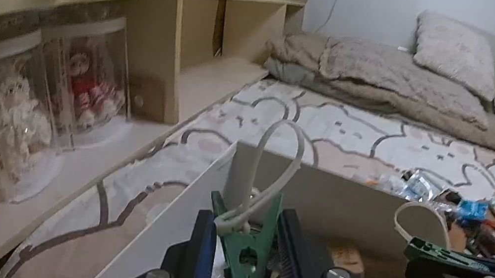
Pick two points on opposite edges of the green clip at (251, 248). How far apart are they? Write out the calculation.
Actual size ≈ 1.8 cm
Edges: (221, 243), (269, 251)
Size in pixels = √((269 - 221)² + (251 - 243)²) = 49 px
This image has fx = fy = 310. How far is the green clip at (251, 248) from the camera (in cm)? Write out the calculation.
Depth = focal length · actual size / size in pixels = 310 · 1.8 / 49 = 11.4 cm
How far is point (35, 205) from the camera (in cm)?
33.6
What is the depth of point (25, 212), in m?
0.320
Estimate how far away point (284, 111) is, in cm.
80.4
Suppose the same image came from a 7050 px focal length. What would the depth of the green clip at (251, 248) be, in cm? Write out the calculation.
Depth = focal length · actual size / size in pixels = 7050 · 1.8 / 49 = 259.0 cm
